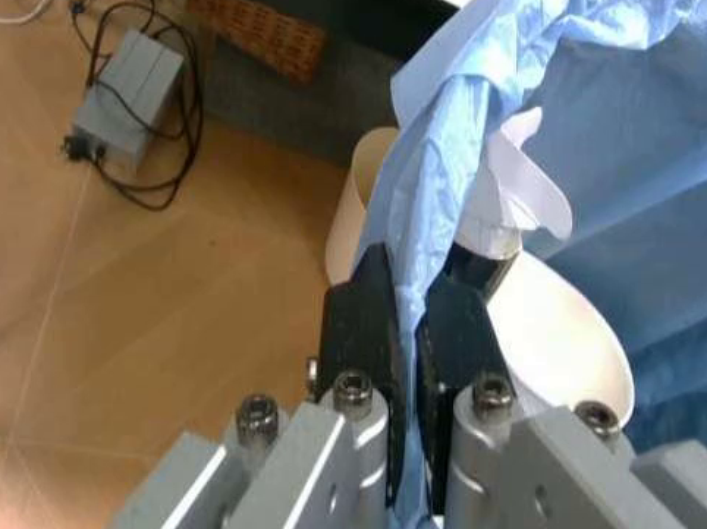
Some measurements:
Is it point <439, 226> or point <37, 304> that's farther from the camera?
point <37, 304>
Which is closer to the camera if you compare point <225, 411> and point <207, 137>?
point <225, 411>
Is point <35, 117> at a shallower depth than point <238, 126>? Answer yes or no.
yes
